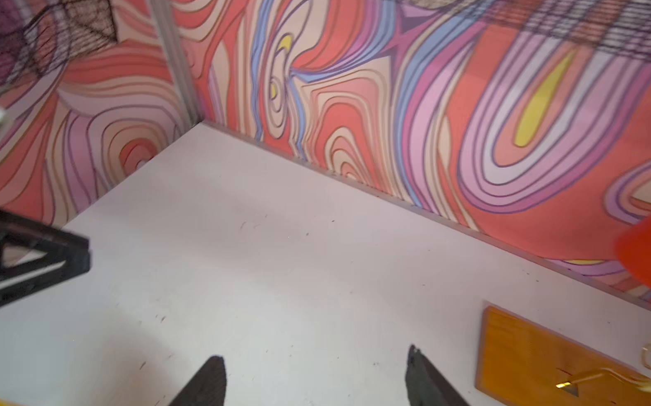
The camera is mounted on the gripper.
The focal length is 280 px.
Straight-line distance, the spot at [271, 102] to the spot at [246, 191]? (in inches) A rough figure will do.
Answer: about 8 inches
Tell me the distance from the camera to the spot at [564, 344]. (in inches) A rough figure will do.
Answer: about 17 inches
How far back from the lens is the spot at [271, 102]? (in inches) A rough figure will do.
Answer: about 26 inches
Who is nearer to the camera, the spot at [428, 34] or the spot at [349, 192]?
Answer: the spot at [428, 34]
Seen from the camera, which is farther off, the spot at [373, 359] or the spot at [246, 191]?
Answer: the spot at [246, 191]
quick q: the spot at [152, 50] under 40 inches from the cam? Yes or no?
Answer: yes
Estimate the real-world distance between the spot at [564, 344] and the spot at [373, 359]. (in inches) A rough figure will do.
Answer: about 11 inches
